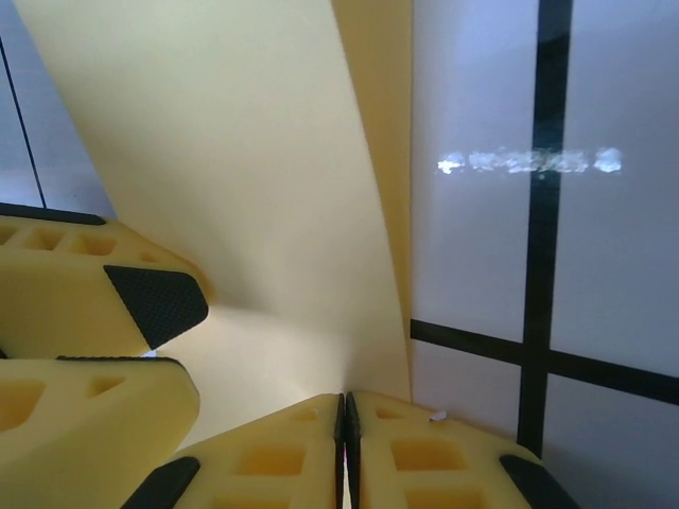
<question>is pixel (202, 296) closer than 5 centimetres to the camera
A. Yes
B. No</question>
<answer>B.</answer>
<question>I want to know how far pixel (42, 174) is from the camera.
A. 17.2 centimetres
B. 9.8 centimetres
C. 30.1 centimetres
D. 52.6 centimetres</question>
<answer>A.</answer>
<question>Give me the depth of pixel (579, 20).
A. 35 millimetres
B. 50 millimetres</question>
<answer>B.</answer>
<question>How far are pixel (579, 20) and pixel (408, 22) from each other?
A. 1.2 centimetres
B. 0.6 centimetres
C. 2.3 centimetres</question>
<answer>C.</answer>
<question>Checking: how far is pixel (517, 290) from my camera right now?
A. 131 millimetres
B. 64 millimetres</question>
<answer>B.</answer>
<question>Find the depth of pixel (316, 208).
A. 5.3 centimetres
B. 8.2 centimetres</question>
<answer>B.</answer>
